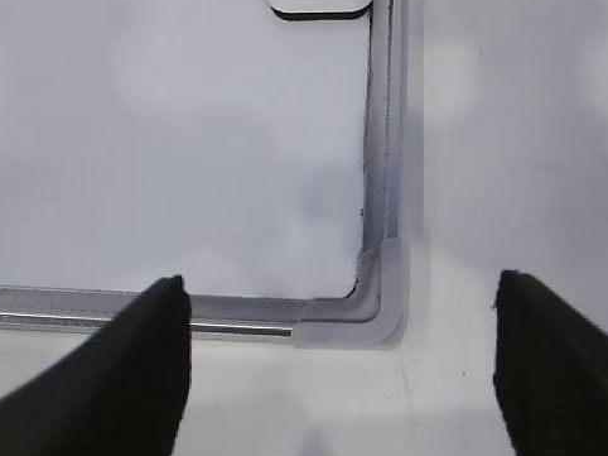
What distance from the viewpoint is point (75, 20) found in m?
0.351

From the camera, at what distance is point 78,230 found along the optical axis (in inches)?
12.04

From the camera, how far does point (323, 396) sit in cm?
28.0

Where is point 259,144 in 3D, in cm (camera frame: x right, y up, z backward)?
(-2.3, 4.2, -31.4)

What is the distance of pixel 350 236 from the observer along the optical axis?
0.292m

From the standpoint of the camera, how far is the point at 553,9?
13.34 inches

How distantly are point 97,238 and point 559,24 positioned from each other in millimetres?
271

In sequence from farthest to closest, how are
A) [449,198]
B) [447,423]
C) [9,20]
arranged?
1. [9,20]
2. [449,198]
3. [447,423]

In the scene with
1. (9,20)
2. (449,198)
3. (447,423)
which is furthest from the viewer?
(9,20)

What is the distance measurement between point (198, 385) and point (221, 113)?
13.5 centimetres

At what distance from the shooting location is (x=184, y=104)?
0.326m

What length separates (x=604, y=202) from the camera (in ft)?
0.976

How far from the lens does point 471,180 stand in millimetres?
307

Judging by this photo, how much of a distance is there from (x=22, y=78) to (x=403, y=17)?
21.0 cm

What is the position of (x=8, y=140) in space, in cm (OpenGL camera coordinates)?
(-15.0, 4.5, -32.6)

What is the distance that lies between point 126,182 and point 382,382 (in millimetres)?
156

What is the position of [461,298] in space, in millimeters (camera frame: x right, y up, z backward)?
(73, -33, -288)

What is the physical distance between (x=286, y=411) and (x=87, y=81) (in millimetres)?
199

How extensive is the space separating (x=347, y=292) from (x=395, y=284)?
0.075 ft

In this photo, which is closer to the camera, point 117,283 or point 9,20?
point 117,283

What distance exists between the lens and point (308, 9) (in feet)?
1.046

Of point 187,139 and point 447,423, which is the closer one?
point 447,423
